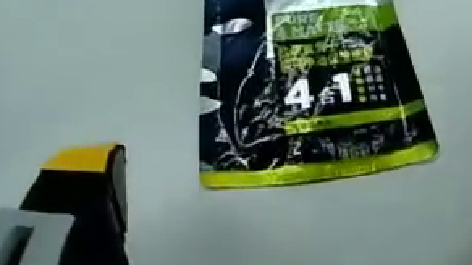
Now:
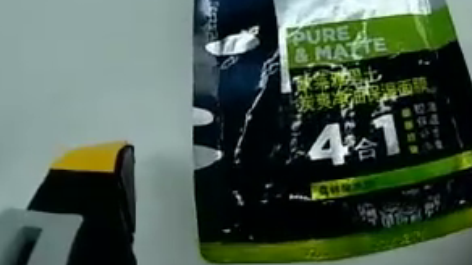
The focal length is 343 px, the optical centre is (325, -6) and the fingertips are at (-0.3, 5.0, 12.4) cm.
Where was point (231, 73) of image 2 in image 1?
[231, 46]
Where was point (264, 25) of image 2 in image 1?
[256, 12]
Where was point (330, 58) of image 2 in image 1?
[303, 35]
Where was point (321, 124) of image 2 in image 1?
[294, 80]
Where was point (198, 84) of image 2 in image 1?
[206, 53]
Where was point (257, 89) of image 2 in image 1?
[249, 57]
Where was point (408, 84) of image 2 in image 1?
[359, 52]
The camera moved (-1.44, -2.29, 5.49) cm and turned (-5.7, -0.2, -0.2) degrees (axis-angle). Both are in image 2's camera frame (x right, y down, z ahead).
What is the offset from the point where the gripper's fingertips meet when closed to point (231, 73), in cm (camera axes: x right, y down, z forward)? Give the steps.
Same point in image 1: (231, 46)
Lens distortion: small
With the camera's turn undone = (231, 46) rotated by (5.7, 0.2, 0.2) degrees = (233, 11)
Parallax in y = 11 - 73 = -62 px
Pixels from centre = 11 - (-6) = 17 px
Depth = (focal length * move down - pixels from centre * move ahead) / parallax = (343 * (-2.29) - 17 * 5.49) / (-62) = (-785.47 - 93.33) / (-62) = -878.8 / (-62) = 14.2 cm
Right of the camera ~ -4.0 cm
Down from the camera ~ 3.4 cm
Offset = (right, down, depth) - fingertips = (-4.0, 3.4, 14.2) - (-0.3, 5.0, 12.4) = (-3.7, -1.6, 1.8) cm
Would closing now pinch that exact spot? no
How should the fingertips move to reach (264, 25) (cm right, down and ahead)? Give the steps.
Same point in image 1: (256, 12)
Lens distortion: small
With the camera's turn undone = (256, 12) rotated by (5.7, 0.2, 0.2) degrees = (257, -22)
Parallax in y = -22 - 25 = -47 px
Pixels from centre = -22 - (-6) = -16 px
Depth = (focal length * move down - pixels from centre * move ahead) / parallax = (343 * (-2.29) - (-16) * 5.49) / (-47) = (-785.47 - (-87.84)) / (-47) = -697.63 / (-47) = 14.8 cm
Right of the camera = (x - centre x) * depth / focal length = (264 - 325) * 14.8 / 343 = -2.6 cm
Down from the camera = (y - centre y) * depth / focal length = (25 - (-6)) * 14.8 / 343 = 1.3 cm
Offset = (right, down, depth) - fingertips = (-2.6, 1.3, 14.8) - (-0.3, 5.0, 12.4) = (-2.3, -3.7, 2.4) cm
Would closing now pinch that exact spot? no
